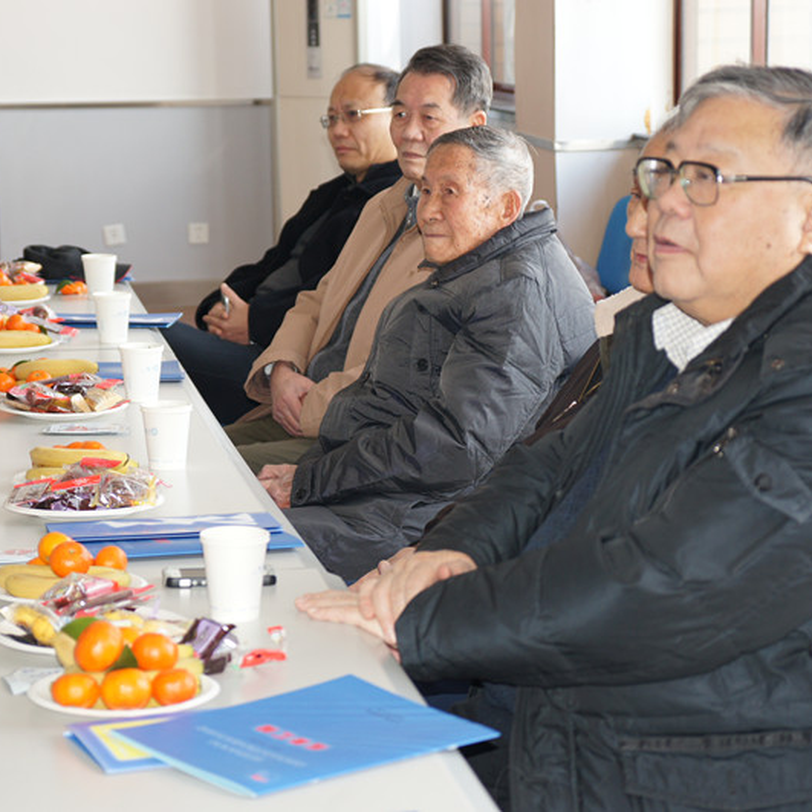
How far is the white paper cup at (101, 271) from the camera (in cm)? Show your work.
Endpoints: (99, 252), (99, 293)
Real size ≈ 8.4 cm
Size in pixels = 293 - 252 = 41 px
Focal length ≈ 2780 px
Distance = focal length · real size / size in pixels = 2780 · 8.4 / 41 = 569.6 cm
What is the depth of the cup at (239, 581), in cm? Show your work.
Endpoints: (234, 525), (234, 624)
Real size ≈ 10.2 cm
Size in pixels = 624 - 525 = 99 px
Distance = focal length · real size / size in pixels = 2780 · 10.2 / 99 = 286.4 cm
